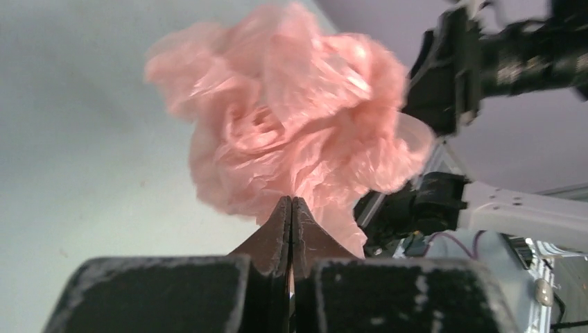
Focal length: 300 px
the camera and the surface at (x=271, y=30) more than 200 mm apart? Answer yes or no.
No

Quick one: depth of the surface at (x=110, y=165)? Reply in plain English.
It's about 337 mm away.

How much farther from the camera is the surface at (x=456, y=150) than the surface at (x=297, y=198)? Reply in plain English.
By about 609 mm.

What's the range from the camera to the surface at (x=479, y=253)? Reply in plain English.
Its depth is about 660 mm.

